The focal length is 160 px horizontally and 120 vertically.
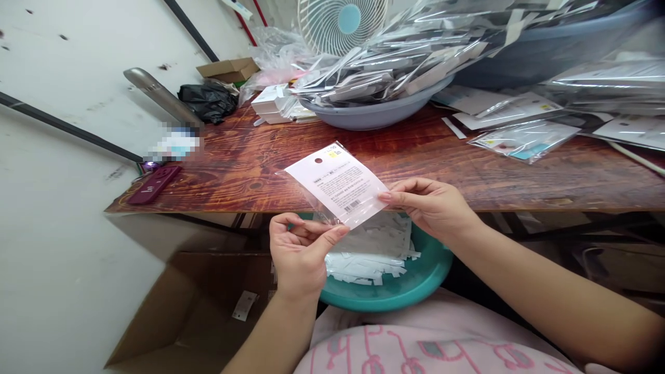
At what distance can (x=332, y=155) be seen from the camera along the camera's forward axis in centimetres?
21.4

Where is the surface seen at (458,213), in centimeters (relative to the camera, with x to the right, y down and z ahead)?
(14.5, 3.9, 17.7)

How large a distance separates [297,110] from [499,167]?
0.553 m

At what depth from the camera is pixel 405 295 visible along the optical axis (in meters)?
0.215

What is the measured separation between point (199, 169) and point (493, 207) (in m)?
0.679

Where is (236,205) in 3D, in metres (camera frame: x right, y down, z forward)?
(-0.192, 0.054, 0.354)

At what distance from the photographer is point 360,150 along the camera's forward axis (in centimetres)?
37.7

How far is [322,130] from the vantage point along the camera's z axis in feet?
1.527

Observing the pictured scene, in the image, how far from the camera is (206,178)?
44.6cm

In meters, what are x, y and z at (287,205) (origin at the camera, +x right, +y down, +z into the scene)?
(-0.076, 0.049, 0.325)

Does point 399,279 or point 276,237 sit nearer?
point 276,237

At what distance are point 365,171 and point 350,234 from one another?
24.3 cm

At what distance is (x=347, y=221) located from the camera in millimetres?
200

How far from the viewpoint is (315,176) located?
19.9 cm

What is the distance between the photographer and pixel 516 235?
0.645 m

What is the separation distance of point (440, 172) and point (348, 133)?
0.818ft

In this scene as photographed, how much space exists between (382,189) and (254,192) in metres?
0.281

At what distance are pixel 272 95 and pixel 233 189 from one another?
39.7 cm

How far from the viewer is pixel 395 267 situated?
0.326 m

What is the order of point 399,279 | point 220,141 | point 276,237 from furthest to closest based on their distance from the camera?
point 220,141 > point 399,279 > point 276,237

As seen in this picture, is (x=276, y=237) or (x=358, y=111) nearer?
(x=276, y=237)

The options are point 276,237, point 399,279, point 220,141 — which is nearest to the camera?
point 276,237
